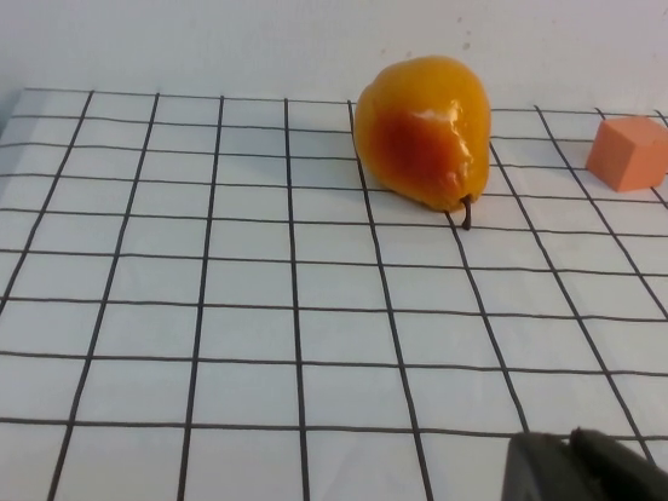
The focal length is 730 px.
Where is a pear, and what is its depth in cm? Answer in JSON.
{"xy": [426, 132], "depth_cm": 42.7}
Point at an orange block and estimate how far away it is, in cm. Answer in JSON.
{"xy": [628, 151], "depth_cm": 48.2}
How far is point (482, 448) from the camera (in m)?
0.32
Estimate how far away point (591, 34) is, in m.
0.56
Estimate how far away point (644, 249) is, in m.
0.45
